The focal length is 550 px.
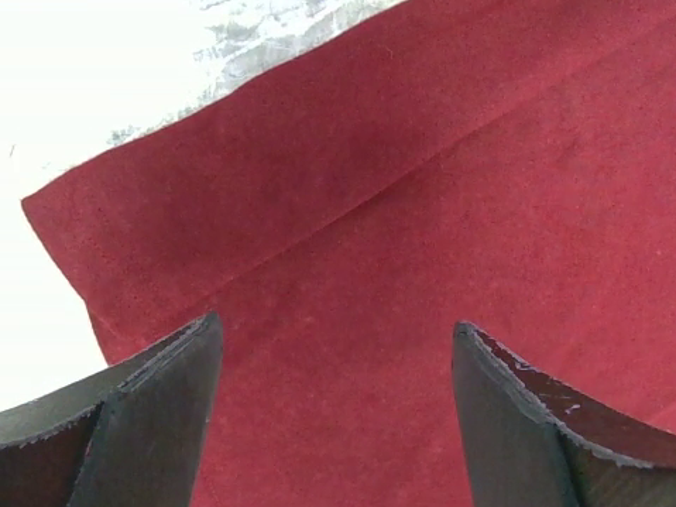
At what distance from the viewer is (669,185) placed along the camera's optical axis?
0.760 ft

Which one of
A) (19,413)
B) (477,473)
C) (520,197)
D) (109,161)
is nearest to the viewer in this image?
(19,413)

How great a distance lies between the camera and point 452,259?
0.735 feet

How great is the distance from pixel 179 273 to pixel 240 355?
46mm

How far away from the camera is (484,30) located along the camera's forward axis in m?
0.189

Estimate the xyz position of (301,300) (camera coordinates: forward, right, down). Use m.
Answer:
(0.218, -0.014, 0.018)

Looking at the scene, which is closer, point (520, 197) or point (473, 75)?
point (473, 75)

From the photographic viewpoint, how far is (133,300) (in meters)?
0.192

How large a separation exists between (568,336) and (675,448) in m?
0.194

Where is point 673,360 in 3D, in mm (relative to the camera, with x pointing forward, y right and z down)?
(265, 167, 53)

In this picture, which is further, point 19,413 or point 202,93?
point 202,93

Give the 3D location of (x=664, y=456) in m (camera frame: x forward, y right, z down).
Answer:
(0.060, 0.037, 0.023)

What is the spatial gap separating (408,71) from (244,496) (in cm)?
19.2

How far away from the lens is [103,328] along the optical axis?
20.9 cm

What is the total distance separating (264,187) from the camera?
19.1cm

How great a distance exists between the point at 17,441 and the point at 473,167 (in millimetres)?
180

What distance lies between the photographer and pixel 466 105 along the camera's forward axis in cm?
19.0

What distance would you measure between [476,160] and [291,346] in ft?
0.341

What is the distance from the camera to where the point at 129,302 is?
0.192 m

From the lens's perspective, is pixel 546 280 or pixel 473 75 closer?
pixel 473 75

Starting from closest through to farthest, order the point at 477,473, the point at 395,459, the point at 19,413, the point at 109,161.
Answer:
the point at 19,413 < the point at 477,473 < the point at 109,161 < the point at 395,459

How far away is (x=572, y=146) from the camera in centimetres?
21.7

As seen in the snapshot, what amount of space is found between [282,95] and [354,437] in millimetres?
150
